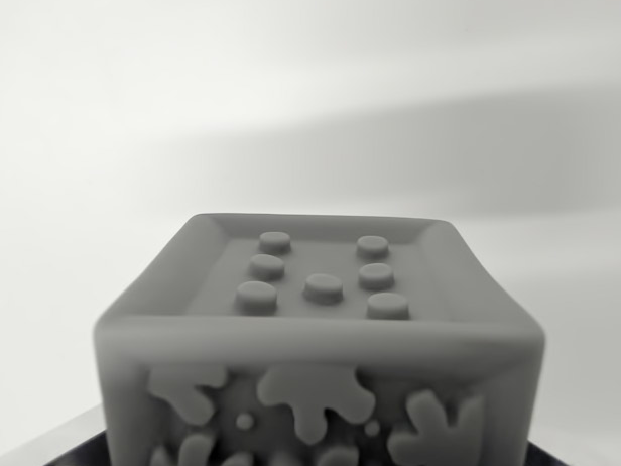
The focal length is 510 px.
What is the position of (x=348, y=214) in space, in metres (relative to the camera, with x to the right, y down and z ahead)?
(0.020, -0.010, 0.270)

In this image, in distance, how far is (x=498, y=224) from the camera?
270 mm

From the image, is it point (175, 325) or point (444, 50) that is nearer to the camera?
point (175, 325)

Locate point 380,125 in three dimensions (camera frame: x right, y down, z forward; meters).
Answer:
(0.035, -0.054, 0.257)

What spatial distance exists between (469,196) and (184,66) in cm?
15.7

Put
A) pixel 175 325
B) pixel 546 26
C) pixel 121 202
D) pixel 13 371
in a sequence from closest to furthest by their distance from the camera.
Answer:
pixel 175 325, pixel 546 26, pixel 121 202, pixel 13 371

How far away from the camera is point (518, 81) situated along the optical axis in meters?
0.248

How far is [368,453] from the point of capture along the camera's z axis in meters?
0.074

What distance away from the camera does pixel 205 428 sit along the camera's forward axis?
7.2cm

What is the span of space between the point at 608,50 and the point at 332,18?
0.133m

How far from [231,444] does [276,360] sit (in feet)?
0.052

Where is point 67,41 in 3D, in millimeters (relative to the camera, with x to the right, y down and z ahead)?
(-117, -92, 250)

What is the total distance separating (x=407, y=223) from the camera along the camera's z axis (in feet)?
0.351

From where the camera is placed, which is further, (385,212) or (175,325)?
(385,212)

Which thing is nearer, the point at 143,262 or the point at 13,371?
the point at 143,262

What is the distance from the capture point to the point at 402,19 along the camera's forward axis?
0.242 meters

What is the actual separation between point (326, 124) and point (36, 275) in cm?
17.8

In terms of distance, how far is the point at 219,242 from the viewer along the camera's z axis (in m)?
0.098

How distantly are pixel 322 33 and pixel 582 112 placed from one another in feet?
0.438

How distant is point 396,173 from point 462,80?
0.055 meters

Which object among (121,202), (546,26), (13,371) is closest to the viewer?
(546,26)

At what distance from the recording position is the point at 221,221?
0.347 ft

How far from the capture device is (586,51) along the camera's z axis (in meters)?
0.244
